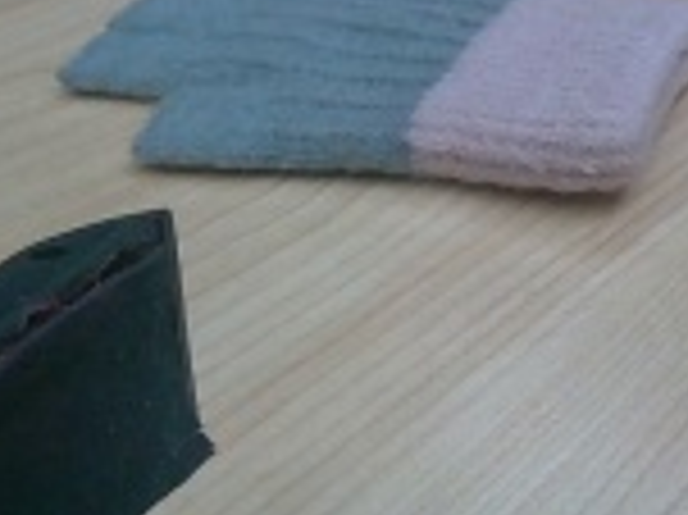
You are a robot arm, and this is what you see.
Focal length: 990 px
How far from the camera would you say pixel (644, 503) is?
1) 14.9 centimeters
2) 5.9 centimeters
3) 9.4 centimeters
1
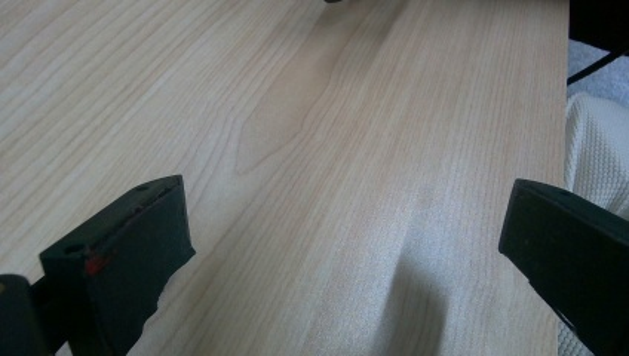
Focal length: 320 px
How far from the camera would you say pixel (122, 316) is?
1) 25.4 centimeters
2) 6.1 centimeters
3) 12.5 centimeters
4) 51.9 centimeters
2
